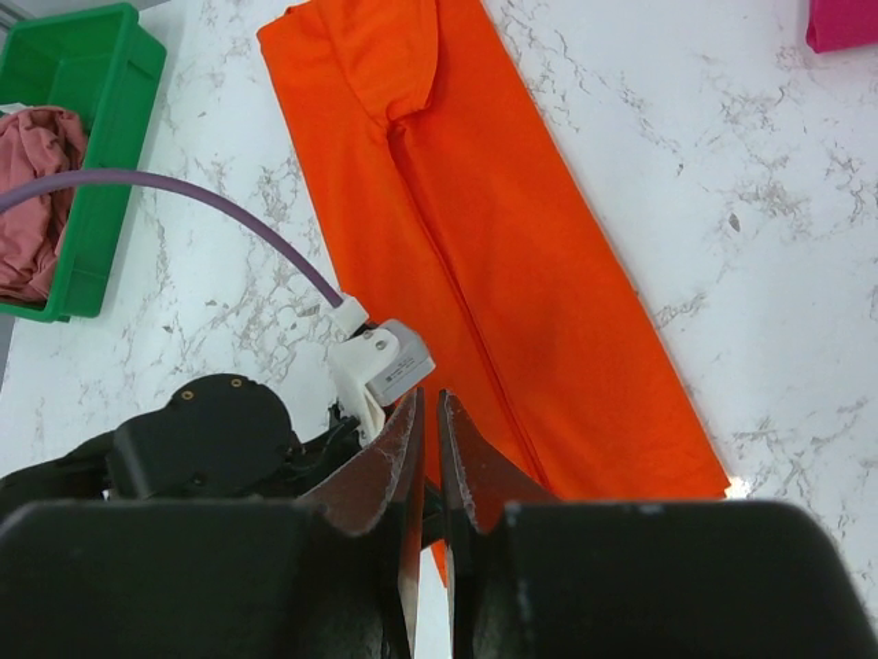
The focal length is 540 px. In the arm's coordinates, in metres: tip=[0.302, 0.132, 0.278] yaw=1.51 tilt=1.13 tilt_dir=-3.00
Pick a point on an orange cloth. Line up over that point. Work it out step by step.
Orange cloth: pixel (461, 232)
Going straight down, the gripper lands at: (582, 432)
Offset right in the picture ≈ -0.084 m
Offset up in the picture ≈ 0.163 m
Picture right, in the arm's axes = (cos(yaw), sin(yaw)) = (cos(1.51), sin(1.51)) = (0.061, 0.998)
Picture up, in the arm's axes = (-sin(yaw), cos(yaw)) = (-0.998, 0.061)
Move = offset right × picture right + offset up × picture up = -0.084 × (0.061, 0.998) + 0.163 × (-0.998, 0.061) = (-0.168, -0.074) m
Target = tip + move = (0.302, 0.132) + (-0.168, -0.074) = (0.134, 0.058) m
Length of the move = √((-0.168)² + (-0.074)²) = 0.184 m
Lined up to begin with (within 0.02 m)? 0.184 ≥ 0.02, so no
